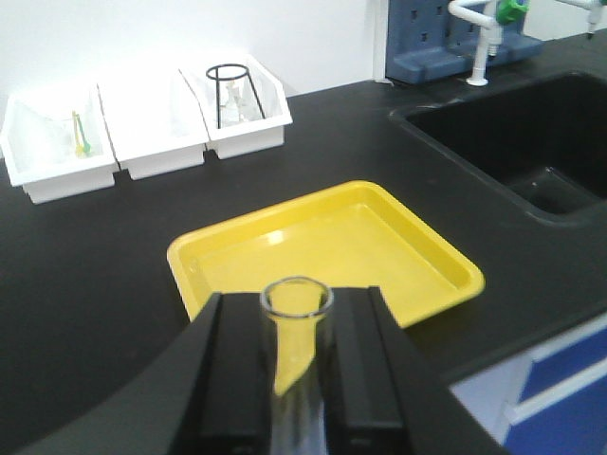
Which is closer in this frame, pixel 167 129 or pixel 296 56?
pixel 167 129

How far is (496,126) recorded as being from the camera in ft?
3.627

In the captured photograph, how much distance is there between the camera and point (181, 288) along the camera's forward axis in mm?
563

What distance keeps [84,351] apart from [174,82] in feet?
1.922

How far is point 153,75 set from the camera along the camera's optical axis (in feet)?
3.108

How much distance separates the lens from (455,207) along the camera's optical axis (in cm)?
71.7

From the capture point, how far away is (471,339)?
0.521 meters

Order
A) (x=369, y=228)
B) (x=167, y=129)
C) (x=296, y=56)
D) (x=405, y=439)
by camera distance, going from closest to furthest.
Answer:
(x=405, y=439)
(x=369, y=228)
(x=167, y=129)
(x=296, y=56)

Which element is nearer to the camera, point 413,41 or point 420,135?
point 420,135

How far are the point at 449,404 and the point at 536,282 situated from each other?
1.896 feet

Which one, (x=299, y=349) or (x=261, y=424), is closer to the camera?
(x=261, y=424)

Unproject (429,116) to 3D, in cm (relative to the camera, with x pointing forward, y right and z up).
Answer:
(100.6, 29.1, 19.6)

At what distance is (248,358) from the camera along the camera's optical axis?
9.6 cm

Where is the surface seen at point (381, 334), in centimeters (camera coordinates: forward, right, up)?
(9.9, 1.9, -2.7)

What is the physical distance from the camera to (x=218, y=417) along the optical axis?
8.2cm

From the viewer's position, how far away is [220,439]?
3.11 inches

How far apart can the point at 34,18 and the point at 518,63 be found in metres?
1.084

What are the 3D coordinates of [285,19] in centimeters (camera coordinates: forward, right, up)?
(100.2, -1.8, 40.2)

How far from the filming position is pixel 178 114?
3.142 feet

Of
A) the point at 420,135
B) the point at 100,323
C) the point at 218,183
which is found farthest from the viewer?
the point at 420,135

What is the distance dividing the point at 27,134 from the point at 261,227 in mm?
495

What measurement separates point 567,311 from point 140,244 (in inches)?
22.19

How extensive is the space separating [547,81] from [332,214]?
0.726 metres
